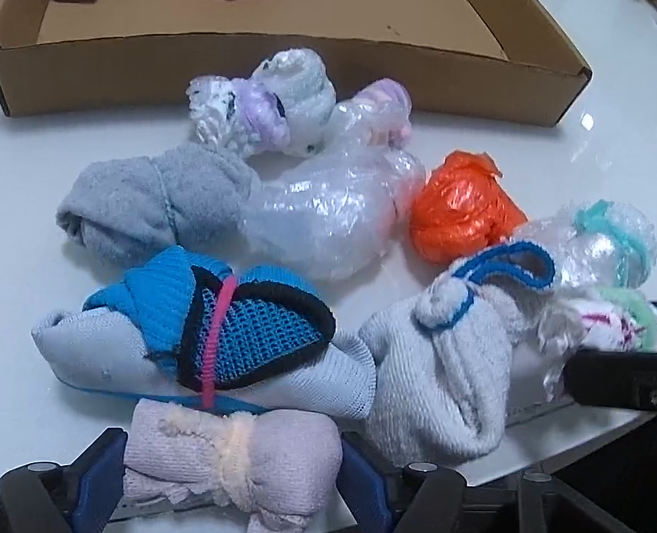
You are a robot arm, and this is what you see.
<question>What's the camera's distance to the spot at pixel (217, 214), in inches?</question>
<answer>around 6.9 inches</answer>
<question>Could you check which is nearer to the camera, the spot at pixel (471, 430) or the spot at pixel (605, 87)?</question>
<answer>the spot at pixel (471, 430)</answer>
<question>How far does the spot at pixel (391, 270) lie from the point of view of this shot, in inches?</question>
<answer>around 8.5 inches</answer>
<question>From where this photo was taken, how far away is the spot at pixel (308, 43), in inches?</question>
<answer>around 8.6 inches</answer>
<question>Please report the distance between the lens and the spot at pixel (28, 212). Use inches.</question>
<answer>around 7.5 inches</answer>
